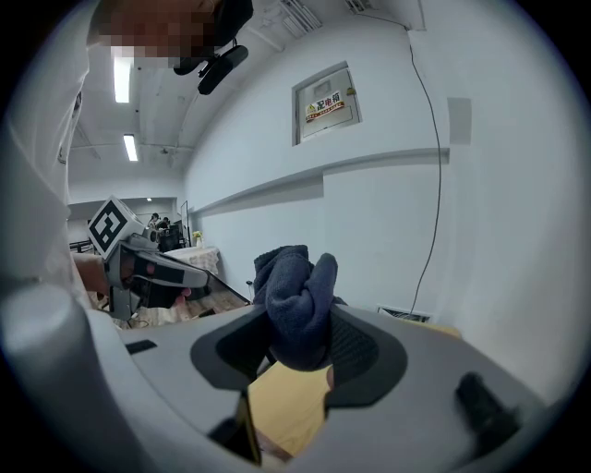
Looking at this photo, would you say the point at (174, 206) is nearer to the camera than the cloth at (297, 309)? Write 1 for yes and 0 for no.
0
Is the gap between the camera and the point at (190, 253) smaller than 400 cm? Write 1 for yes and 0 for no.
1
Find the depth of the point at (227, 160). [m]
Depth: 1.511 m.
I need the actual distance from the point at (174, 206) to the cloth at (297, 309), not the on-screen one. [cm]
557.7 cm or so.
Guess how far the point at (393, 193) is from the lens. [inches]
22.6 in, roughly.
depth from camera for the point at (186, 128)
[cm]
205.4 cm from the camera.
